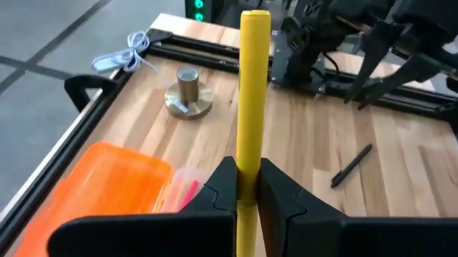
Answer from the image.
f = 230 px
Up or down, and how much, to bring the fingers in line with the slim yellow marker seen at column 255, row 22 in the wrist camera picture? up 6.2cm
